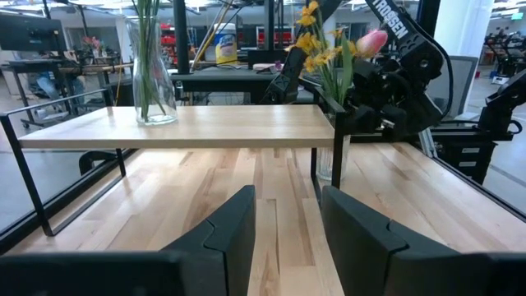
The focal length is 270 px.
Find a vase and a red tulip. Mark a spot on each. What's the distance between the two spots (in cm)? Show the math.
Vase: pixel (154, 97), depth: about 37.7 cm
Red tulip: pixel (371, 42), depth: about 46.0 cm
Offset across the image: about 36.1 cm
Depth offset = 46.0 - 37.7 = 8.3 cm
Straight-line distance = sqrt(offset across the image^2 + depth offset^2) = sqrt(36.1^2 + 8.3^2) = 37.0 cm
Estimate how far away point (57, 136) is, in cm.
33.9
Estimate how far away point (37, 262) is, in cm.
3.4
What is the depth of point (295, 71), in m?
0.63
